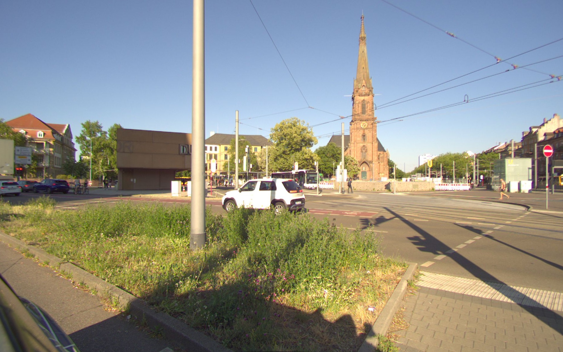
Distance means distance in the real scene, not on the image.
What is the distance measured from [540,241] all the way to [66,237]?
1141cm

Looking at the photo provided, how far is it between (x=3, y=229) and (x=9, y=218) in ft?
10.3

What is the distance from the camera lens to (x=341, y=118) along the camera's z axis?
18752mm

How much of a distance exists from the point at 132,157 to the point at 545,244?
38557 millimetres

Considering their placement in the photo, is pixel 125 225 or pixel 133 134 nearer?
pixel 125 225

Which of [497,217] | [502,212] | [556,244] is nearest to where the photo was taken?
[556,244]

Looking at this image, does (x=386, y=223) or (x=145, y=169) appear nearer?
(x=386, y=223)

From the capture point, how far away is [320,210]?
14937 mm

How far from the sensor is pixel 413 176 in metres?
59.2

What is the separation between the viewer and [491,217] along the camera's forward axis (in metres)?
12.1

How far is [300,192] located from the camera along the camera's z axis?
1157 cm

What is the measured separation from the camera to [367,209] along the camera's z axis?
51.2 ft

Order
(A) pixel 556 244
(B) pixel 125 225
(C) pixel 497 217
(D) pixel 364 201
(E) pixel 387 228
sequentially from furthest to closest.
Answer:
(D) pixel 364 201 → (C) pixel 497 217 → (E) pixel 387 228 → (B) pixel 125 225 → (A) pixel 556 244

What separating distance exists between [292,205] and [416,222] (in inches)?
177

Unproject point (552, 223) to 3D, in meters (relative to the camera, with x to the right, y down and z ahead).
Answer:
(9.65, 1.64, 10.27)

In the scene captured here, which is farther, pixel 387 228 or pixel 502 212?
pixel 502 212

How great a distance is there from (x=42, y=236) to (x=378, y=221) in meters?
10.3

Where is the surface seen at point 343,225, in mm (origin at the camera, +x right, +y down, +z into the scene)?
(2251, 1659, 9930)

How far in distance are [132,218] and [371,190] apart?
130ft

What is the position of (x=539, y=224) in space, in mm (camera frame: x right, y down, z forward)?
(9030, 1645, 10056)

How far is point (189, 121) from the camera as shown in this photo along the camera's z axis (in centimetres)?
569

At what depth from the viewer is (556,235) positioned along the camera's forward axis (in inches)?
305

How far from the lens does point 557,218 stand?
38.9 feet
